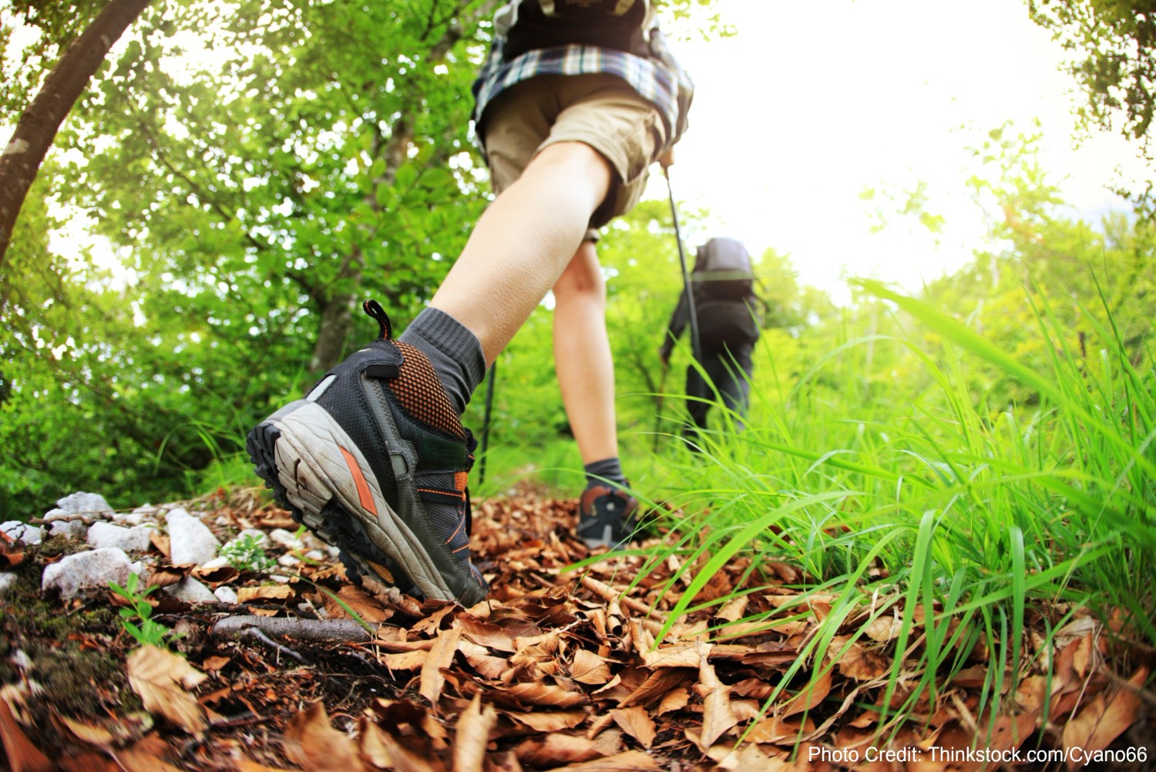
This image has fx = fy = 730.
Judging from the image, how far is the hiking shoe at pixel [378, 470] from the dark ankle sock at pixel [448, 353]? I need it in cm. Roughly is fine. 13 cm
